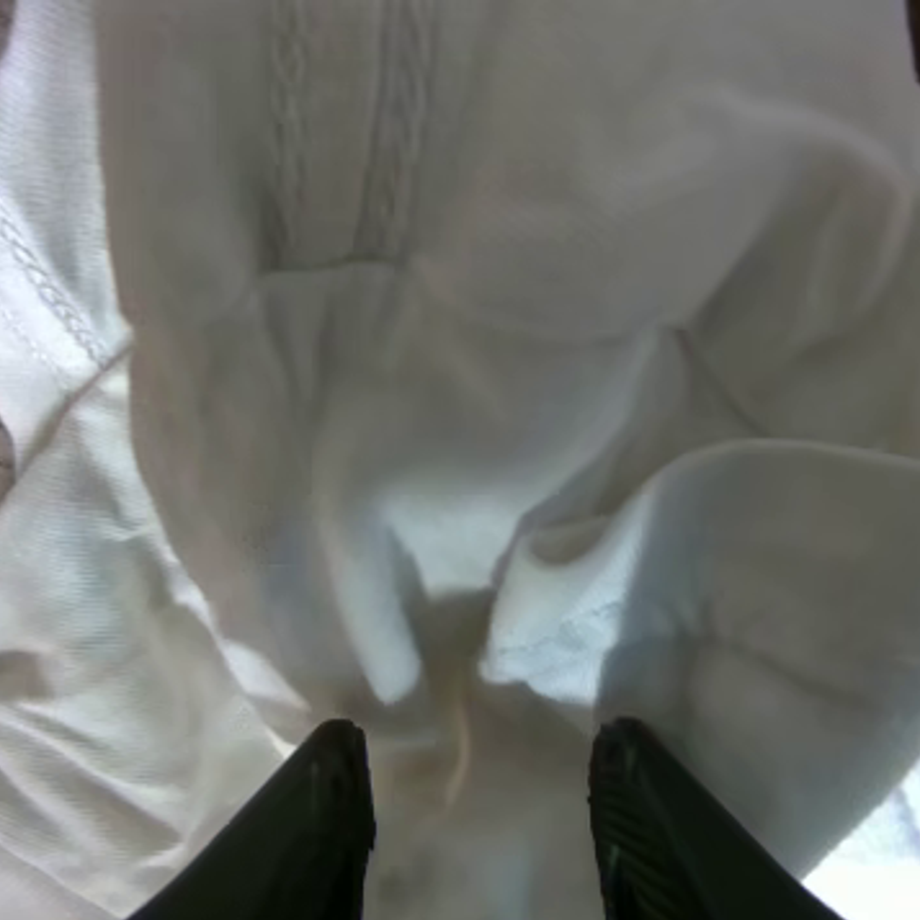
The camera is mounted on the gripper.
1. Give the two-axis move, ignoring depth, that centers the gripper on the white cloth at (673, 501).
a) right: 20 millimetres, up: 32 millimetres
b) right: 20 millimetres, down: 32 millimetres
a)
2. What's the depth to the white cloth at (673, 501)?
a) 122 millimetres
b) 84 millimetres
b)
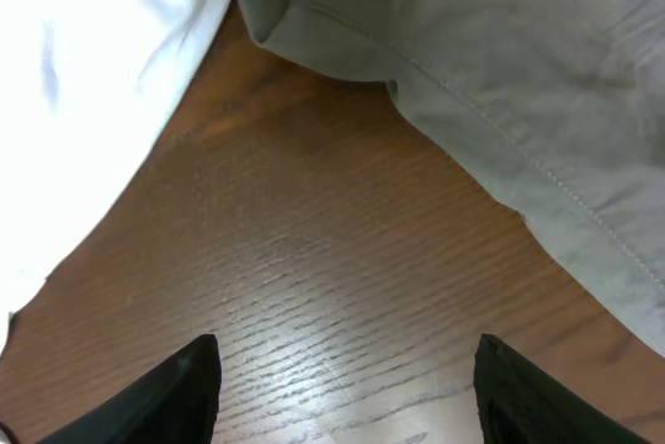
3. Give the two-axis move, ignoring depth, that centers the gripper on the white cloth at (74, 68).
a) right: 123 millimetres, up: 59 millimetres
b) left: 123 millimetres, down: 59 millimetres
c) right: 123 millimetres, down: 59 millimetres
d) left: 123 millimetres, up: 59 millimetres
d)
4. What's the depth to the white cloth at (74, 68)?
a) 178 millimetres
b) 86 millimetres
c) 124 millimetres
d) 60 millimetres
a)
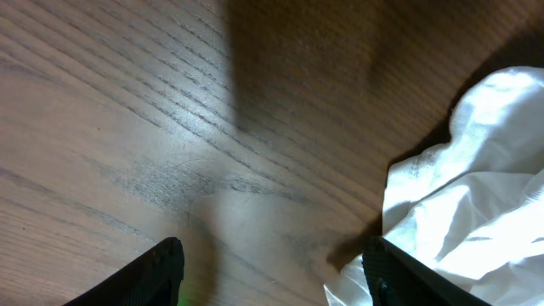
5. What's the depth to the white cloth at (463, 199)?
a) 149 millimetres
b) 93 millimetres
a)
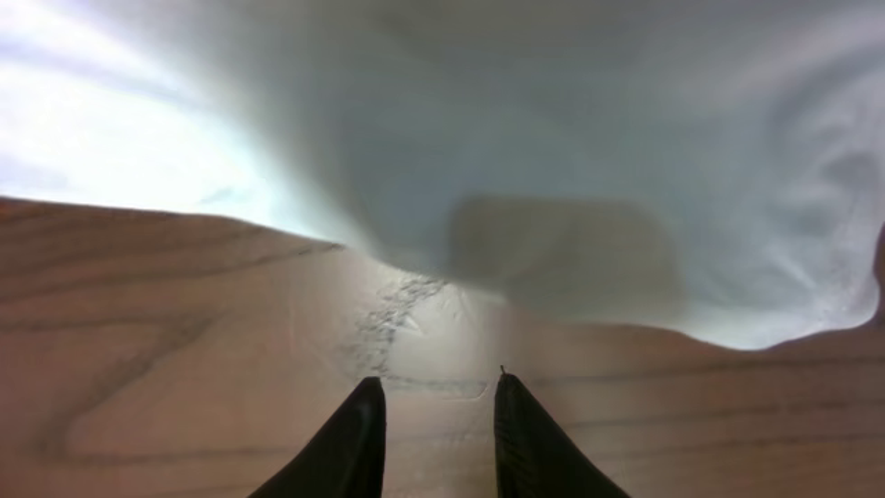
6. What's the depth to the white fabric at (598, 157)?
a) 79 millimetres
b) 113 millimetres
b)
